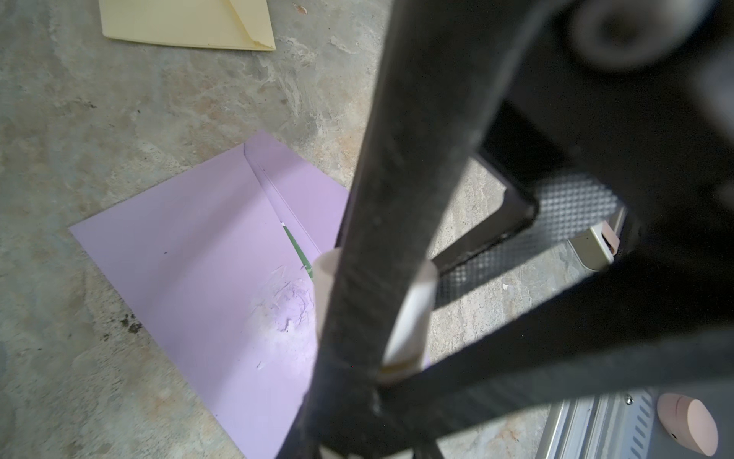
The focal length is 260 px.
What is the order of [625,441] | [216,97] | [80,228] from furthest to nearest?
[625,441] → [216,97] → [80,228]

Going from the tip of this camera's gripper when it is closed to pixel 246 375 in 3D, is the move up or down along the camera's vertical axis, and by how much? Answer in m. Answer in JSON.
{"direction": "down", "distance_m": 0.028}

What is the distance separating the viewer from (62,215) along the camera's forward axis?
0.150 metres

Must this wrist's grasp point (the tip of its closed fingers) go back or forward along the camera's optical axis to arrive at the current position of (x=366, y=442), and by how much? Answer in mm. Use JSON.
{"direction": "back", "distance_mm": 41}

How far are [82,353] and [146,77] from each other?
0.168 m

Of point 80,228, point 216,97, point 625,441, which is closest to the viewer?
point 80,228

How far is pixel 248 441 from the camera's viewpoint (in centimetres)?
16.2

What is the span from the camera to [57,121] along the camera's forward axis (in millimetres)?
156

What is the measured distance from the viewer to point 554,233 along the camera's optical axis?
0.069 m

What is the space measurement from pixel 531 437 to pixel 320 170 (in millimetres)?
295

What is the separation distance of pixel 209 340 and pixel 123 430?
59 mm

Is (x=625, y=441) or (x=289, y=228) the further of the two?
(x=625, y=441)

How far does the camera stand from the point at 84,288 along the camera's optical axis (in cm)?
14.8

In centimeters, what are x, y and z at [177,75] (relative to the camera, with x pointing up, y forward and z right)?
(11.2, 18.3, -12.5)

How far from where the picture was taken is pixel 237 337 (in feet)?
0.551

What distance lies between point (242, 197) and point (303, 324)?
0.310ft

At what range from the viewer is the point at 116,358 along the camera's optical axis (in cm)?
14.8

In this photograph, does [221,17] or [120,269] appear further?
[221,17]

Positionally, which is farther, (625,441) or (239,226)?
(625,441)

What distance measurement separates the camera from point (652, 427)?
0.952ft

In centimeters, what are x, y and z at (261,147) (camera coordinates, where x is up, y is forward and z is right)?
(6.8, 19.3, -7.0)

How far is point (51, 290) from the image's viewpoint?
143 mm

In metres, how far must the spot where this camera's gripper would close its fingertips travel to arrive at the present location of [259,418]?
0.108

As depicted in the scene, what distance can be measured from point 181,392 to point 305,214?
0.130 meters

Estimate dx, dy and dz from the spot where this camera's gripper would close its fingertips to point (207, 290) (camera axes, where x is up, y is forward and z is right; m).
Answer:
(0.023, 0.073, -0.094)

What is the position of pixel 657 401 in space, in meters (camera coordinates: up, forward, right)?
(-0.171, 0.299, 0.356)

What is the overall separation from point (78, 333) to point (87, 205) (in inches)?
2.75
